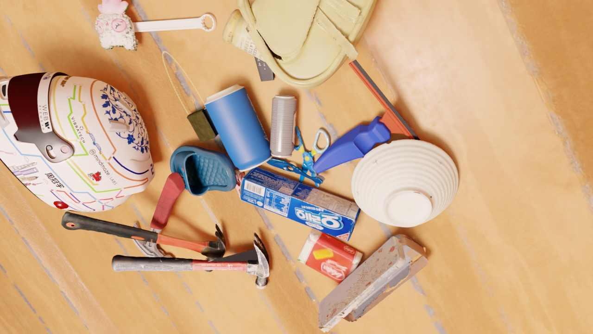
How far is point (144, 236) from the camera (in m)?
0.870
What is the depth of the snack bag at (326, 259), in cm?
84.6
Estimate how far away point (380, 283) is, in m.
0.727
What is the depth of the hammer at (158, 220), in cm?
93.2
